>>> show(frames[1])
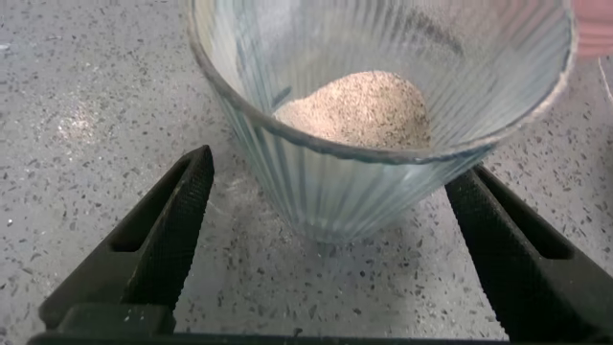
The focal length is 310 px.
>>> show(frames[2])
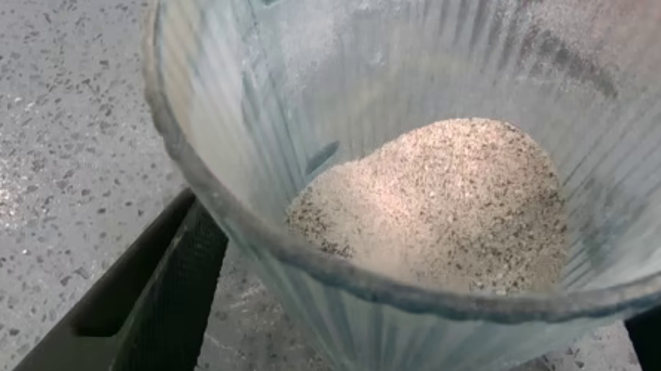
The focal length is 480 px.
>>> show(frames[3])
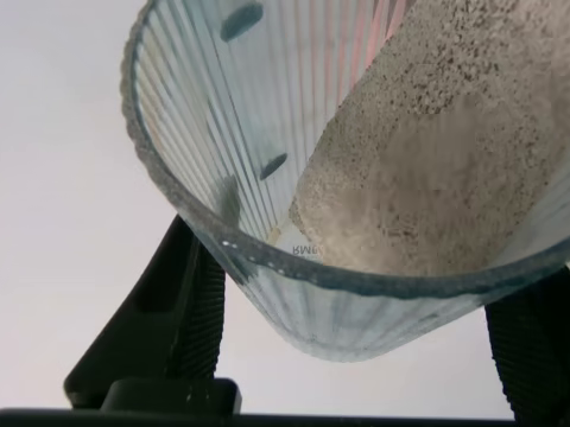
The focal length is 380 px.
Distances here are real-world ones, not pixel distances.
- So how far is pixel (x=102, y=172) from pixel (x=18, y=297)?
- 17.1cm
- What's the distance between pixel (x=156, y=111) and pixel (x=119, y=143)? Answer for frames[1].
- 2.8cm
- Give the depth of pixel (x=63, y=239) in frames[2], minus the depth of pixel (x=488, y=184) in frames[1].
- 7.2cm
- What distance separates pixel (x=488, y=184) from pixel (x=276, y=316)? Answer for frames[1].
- 10.3cm
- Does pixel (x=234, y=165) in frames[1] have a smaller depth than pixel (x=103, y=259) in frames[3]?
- Yep
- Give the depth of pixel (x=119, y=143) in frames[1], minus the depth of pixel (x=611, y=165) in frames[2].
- 7.3cm
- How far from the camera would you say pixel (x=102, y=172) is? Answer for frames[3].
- 42.5cm
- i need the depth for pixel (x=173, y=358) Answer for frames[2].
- 8.8cm
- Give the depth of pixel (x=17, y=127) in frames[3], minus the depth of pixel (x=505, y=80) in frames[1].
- 33.2cm
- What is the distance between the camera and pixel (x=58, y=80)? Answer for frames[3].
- 40.6cm
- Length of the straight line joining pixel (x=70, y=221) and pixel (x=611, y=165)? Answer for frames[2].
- 17.1cm
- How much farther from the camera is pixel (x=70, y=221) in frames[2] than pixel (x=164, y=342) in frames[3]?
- 10.1cm
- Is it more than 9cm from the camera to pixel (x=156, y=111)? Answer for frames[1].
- Yep
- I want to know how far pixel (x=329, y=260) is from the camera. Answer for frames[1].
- 15.0cm
